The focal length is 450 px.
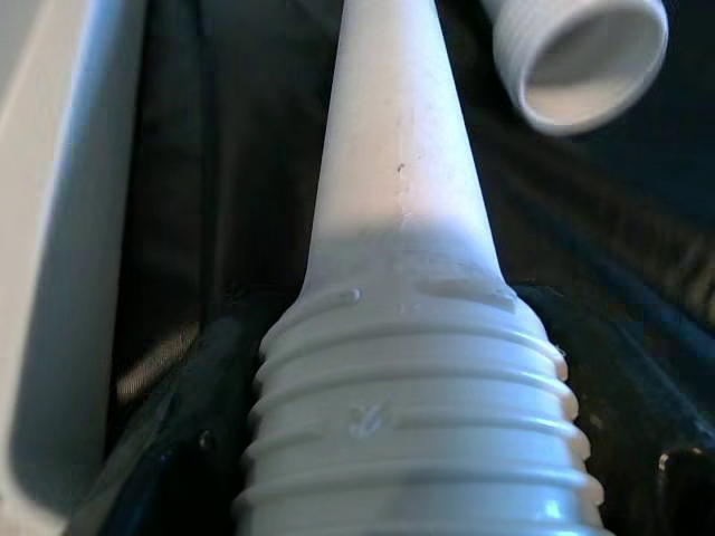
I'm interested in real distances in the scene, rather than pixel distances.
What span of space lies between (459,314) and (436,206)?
0.03 metres

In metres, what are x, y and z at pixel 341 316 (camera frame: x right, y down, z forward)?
(-0.002, 0.007, 0.062)

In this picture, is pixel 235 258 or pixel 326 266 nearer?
pixel 326 266

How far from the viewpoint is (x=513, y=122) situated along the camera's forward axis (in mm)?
137

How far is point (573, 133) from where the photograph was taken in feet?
0.43

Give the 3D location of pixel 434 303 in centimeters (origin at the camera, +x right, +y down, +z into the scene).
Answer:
(1.0, 0.5, 6.1)

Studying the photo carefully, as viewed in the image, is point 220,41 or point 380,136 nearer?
point 380,136

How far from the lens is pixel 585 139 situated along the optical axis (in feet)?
0.43

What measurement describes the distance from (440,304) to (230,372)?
0.03 meters

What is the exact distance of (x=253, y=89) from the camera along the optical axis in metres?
0.15

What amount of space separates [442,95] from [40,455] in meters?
0.10

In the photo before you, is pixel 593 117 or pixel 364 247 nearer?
pixel 364 247

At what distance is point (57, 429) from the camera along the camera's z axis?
0.246ft

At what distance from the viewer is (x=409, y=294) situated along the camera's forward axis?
0.205 ft

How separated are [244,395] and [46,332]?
1.60 inches

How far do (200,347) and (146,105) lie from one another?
0.12 m

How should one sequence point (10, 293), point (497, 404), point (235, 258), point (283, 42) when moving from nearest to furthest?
point (497, 404) → point (10, 293) → point (235, 258) → point (283, 42)

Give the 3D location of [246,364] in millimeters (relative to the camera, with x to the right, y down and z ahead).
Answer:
(-16, 15, 65)

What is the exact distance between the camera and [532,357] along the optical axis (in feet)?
0.20

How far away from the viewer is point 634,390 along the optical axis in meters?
0.06

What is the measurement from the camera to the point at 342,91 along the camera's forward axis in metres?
0.11

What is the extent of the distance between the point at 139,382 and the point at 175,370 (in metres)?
0.04

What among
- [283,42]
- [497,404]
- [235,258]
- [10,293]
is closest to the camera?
[497,404]
